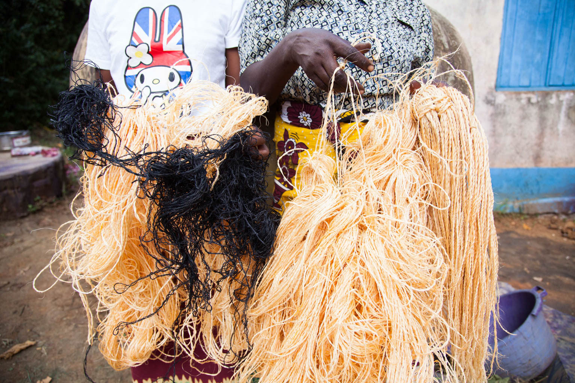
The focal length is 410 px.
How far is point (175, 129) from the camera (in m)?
0.729
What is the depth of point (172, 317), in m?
0.852
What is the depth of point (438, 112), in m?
0.751
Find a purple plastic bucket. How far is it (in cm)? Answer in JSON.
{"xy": [523, 335], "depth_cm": 119.8}
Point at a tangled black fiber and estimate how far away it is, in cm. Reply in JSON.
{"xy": [208, 220], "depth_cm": 73.4}
